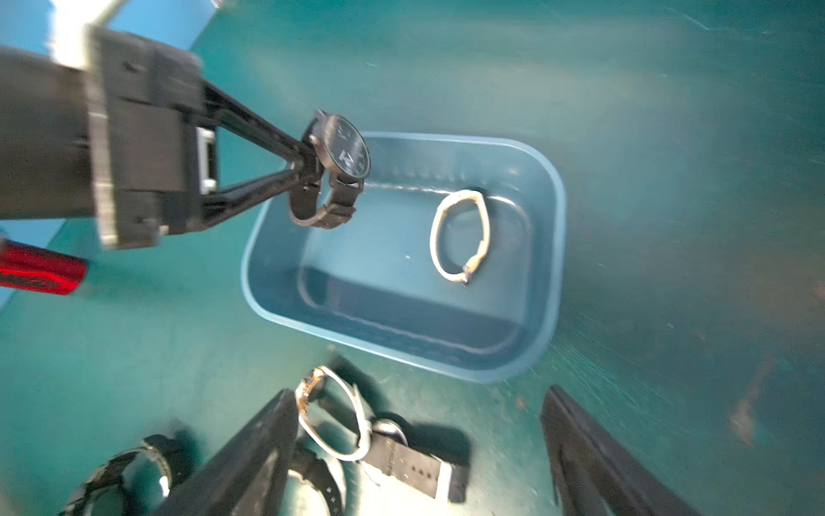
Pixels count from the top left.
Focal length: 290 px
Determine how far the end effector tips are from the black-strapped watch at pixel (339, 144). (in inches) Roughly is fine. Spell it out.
six inches
